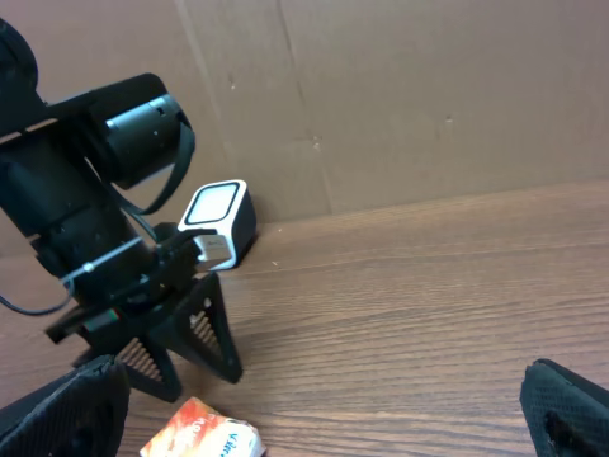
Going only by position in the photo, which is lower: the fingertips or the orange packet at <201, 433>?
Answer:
In the photo, the orange packet at <201, 433> appears lower than the fingertips.
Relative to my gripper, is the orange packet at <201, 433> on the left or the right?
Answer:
Left, that's it.
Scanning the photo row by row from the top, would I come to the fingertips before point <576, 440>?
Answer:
Yes.
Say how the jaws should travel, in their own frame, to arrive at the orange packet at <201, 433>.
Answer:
Move the gripper 9.1 cm to the left, 18.1 cm down and 12.9 cm forward.
